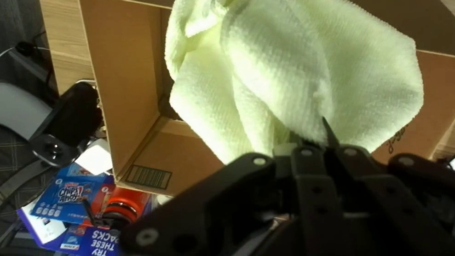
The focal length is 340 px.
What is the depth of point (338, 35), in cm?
17.4
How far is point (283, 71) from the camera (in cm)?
15.3
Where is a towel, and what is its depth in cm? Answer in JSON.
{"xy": [284, 58], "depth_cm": 15.6}
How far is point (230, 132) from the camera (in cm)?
16.9
